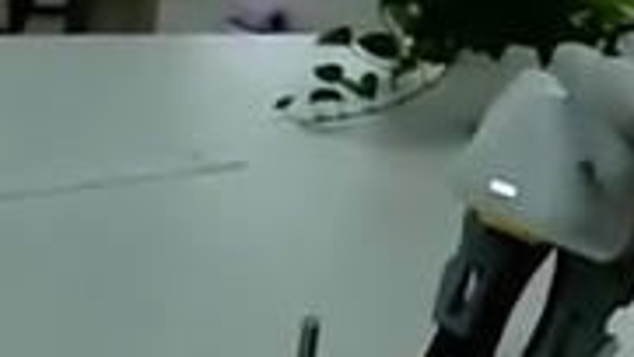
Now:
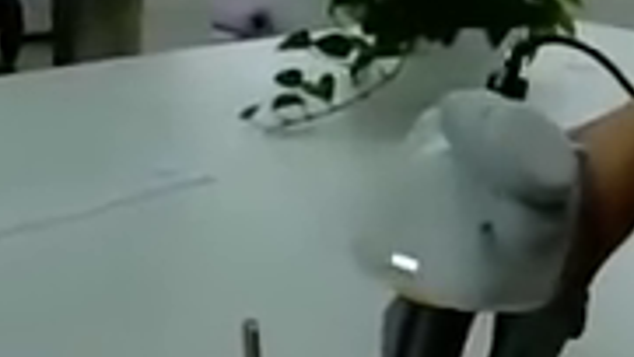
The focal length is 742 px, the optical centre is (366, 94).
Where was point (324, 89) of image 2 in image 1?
[365, 87]
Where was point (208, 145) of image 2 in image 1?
[239, 131]
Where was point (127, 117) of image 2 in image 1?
[152, 91]
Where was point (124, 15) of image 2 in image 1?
out of view
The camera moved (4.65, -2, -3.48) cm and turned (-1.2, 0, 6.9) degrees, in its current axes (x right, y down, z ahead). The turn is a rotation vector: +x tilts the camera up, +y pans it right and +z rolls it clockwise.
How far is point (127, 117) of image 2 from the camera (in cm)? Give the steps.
Match in image 1: (152, 91)
Lens distortion: too large to triangulate
Depth by eye: about 96.1 cm
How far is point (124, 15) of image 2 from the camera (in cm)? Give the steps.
Match in image 1: out of view, so can't triangulate
Depth by eye: about 339.2 cm
